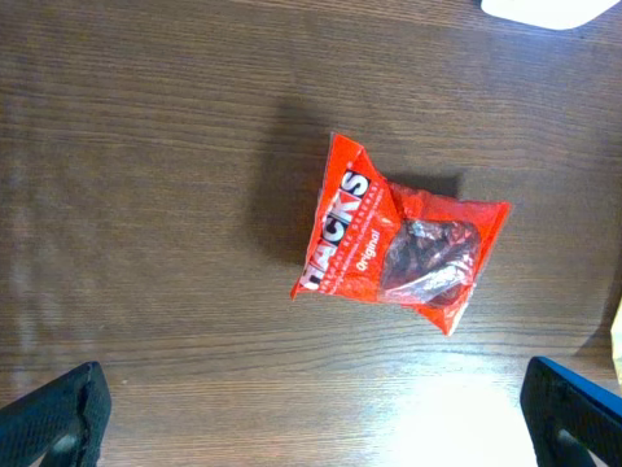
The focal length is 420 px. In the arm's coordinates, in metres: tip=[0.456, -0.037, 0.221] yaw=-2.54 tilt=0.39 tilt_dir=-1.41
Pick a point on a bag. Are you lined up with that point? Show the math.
Bag: pixel (402, 240)
Going straight down, the gripper lands at: (264, 247)
Gap right in the picture ≈ 0.097 m
Gap up in the picture ≈ 0.009 m
Picture right, in the arm's axes = (cos(yaw), sin(yaw)) = (cos(-2.54), sin(-2.54)) = (-0.824, -0.566)
Picture up, in the arm's axes = (-sin(yaw), cos(yaw)) = (0.566, -0.824)
Move = gap right * picture right + gap up * picture up = 0.097 * (-0.824, -0.566) + 0.009 * (0.566, -0.824) = (-0.075, -0.062) m
New position = tip + move = (0.456, -0.037) + (-0.075, -0.062) = (0.381, -0.099) m
Distance to move = sqrt((-0.075)^2 + (-0.062)^2) = 0.097 m
Lined up (within 0.02 m)? 0.097 >= 0.02, so no
